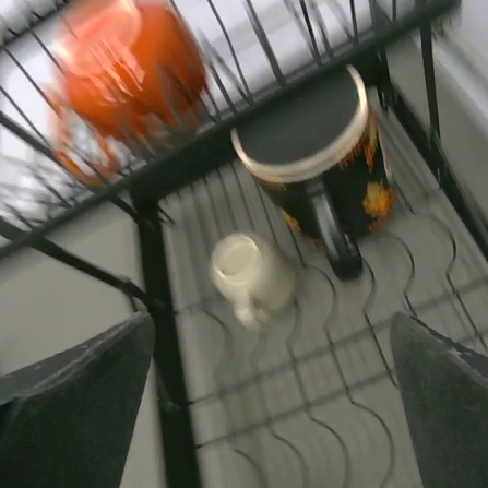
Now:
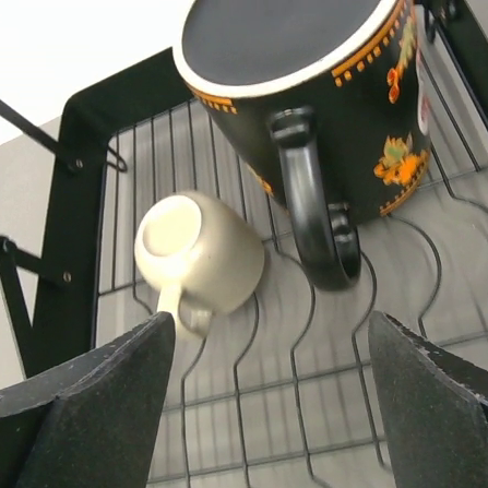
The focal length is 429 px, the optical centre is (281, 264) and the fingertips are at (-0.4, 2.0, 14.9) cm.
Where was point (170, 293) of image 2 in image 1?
[242, 301]
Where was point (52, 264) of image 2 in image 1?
[149, 294]
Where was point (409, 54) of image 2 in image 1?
[375, 137]
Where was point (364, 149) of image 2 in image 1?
[355, 192]
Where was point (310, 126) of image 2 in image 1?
[324, 183]
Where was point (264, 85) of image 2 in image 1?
[297, 164]
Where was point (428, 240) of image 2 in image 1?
[402, 243]
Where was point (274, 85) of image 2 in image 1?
[303, 164]
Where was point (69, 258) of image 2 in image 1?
[155, 289]
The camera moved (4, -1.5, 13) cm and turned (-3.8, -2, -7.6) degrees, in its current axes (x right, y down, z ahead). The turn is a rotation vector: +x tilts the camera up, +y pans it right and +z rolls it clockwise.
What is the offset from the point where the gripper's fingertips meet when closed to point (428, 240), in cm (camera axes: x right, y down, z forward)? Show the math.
In image 1: (402, 243)
Lens distortion: small
Corrected for the turn = (402, 243) rotated by (3.8, 2, 7.6) degrees = (422, 232)
Shift in y = 232 − 240 = -8 px, too small to triangulate
Depth ≈ 24.6 cm
Right of the camera = (x − centre x) × depth / focal length = (428 − 281) × 24.6 / 429 = 8.4 cm
Down from the camera = (y − centre y) × depth / focal length = (240 − 264) × 24.6 / 429 = -1.4 cm
From the fingertips = (right, down, depth) − fingertips = (8.4, -1.4, 24.6) − (-0.4, 2.0, 14.9) = (8.8, -3.4, 9.7) cm
Is that point where the fingertips would close? no
